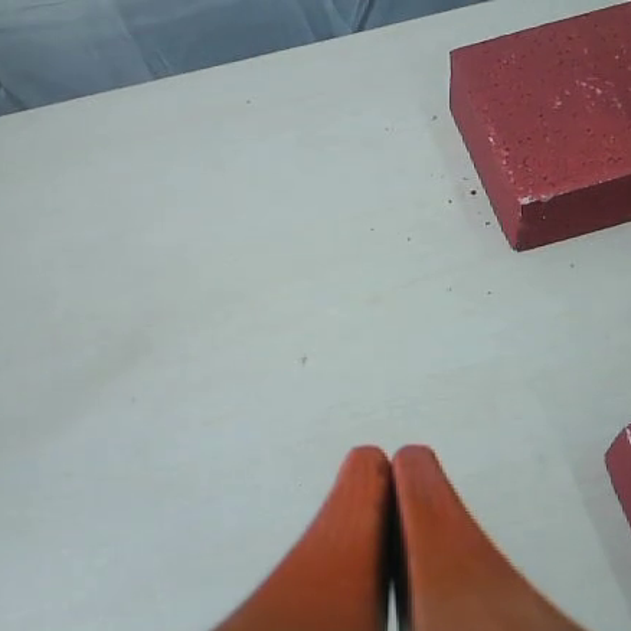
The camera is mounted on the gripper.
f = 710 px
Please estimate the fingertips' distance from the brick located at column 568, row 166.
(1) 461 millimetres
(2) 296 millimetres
2
